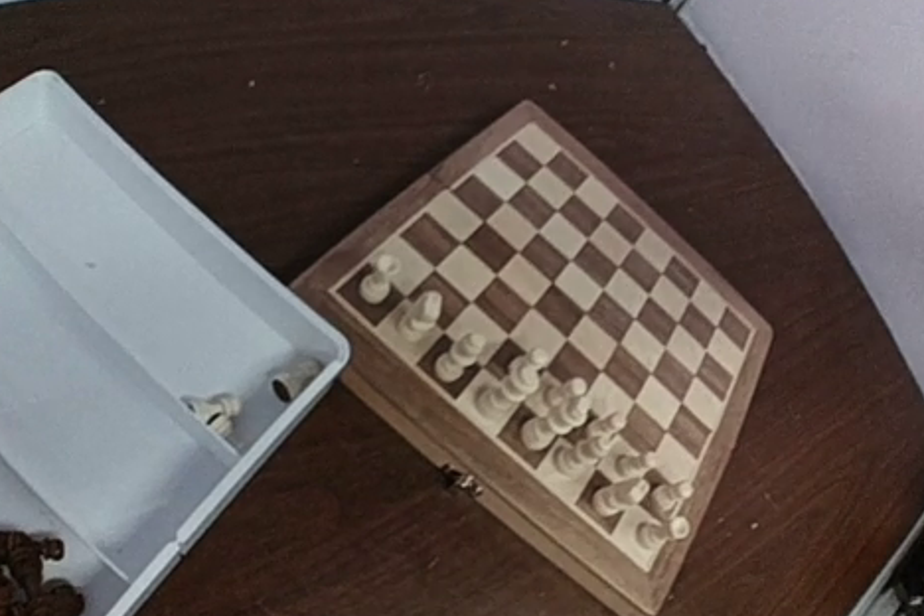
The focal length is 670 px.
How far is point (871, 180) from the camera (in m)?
0.72
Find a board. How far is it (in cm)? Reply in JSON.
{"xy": [539, 249], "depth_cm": 45.3}
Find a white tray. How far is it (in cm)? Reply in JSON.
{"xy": [44, 299], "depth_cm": 30.7}
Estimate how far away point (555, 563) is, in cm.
38.1
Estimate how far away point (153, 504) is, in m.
0.29
